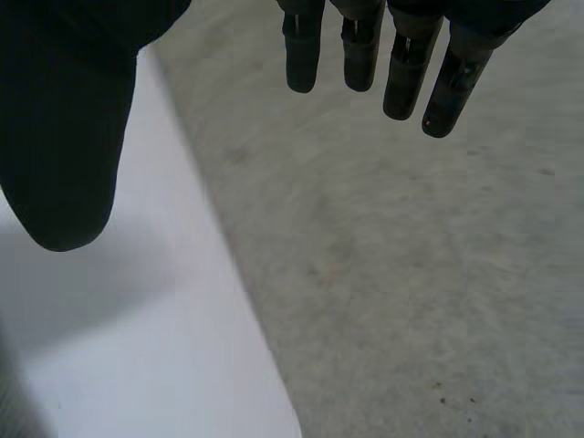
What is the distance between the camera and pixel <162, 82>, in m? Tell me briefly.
The range from the camera to pixel <162, 82> is 0.555 meters.

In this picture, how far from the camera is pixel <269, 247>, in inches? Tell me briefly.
The camera sees pixel <269, 247> at a depth of 21.1 inches.

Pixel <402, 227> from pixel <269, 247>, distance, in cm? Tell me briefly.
The 3D distance between pixel <402, 227> and pixel <269, 247> comes to 19.2 centimeters.

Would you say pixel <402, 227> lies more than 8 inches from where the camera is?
yep

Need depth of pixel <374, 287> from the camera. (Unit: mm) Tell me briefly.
Measured from the camera, pixel <374, 287> is 509 millimeters away.

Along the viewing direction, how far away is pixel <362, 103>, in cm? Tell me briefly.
Pixel <362, 103> lies at roughly 50.1 centimeters from the camera.

